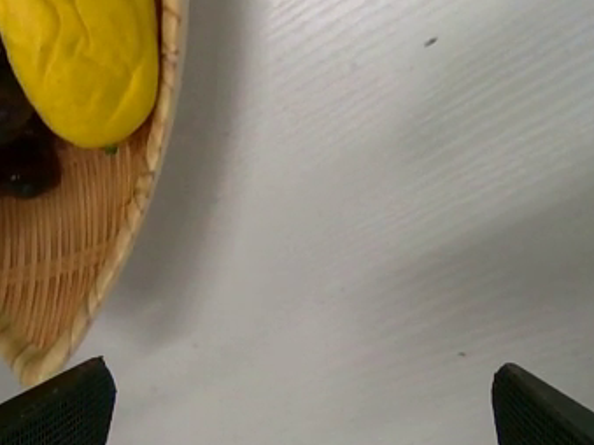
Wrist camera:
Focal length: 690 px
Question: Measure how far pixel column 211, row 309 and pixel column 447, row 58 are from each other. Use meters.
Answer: 0.144 meters

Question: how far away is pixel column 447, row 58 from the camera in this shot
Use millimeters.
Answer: 236 millimeters

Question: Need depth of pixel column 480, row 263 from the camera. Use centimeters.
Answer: 25.4 centimeters

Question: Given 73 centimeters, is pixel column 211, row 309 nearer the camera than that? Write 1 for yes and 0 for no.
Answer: 1

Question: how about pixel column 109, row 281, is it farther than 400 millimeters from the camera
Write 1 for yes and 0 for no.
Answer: 0

